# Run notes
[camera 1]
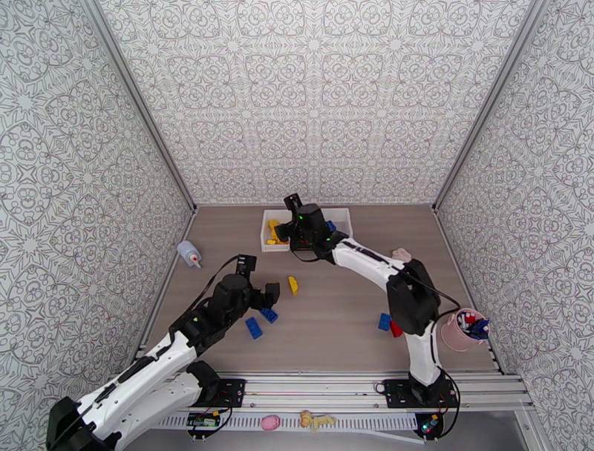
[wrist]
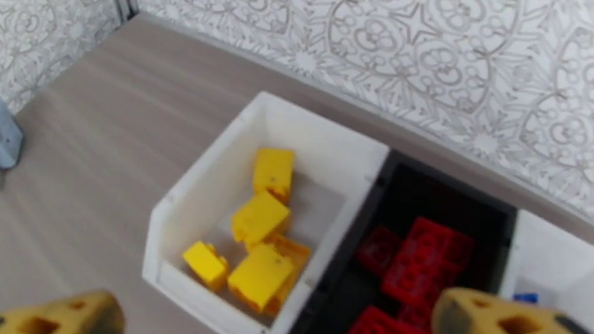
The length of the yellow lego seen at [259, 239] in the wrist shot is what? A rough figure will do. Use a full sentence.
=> Judging from the image, the yellow lego seen at [259, 239] in the wrist shot is about 5 cm long.
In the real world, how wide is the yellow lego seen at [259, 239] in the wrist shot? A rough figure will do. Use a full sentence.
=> The true width of the yellow lego seen at [259, 239] in the wrist shot is 3 cm.
